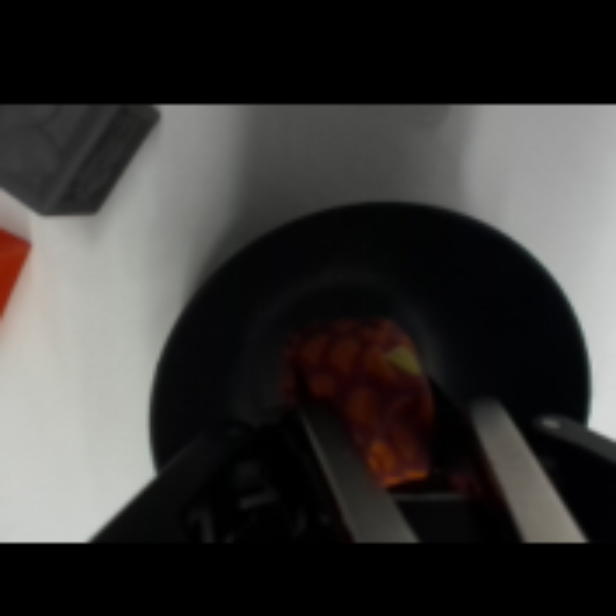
Given the surface at (220,318) and the dark grey block at (36,151), the farther one from the lens is the surface at (220,318).
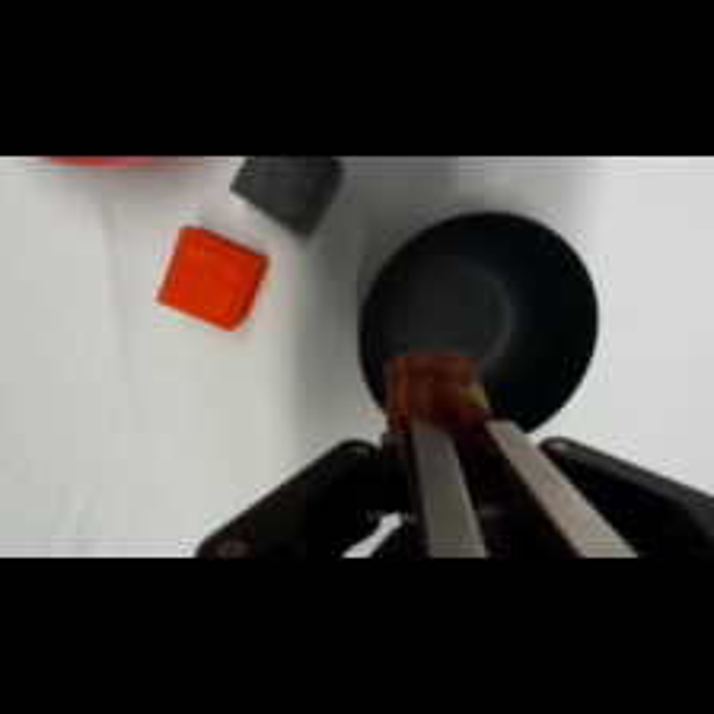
Given the red cube at (211,278) and the surface at (460,278), the farther one from the lens is the surface at (460,278).
